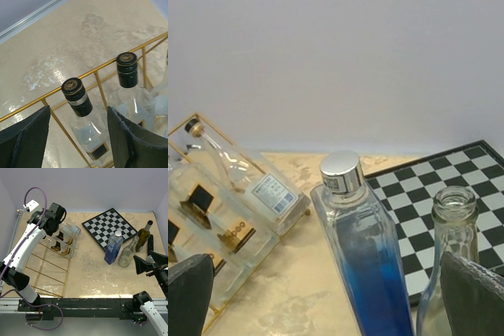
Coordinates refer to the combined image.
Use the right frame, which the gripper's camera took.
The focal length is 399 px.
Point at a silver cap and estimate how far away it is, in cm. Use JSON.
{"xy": [342, 173], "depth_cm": 31.5}
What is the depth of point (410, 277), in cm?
58.3
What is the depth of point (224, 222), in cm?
65.0
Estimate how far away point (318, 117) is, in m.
0.902
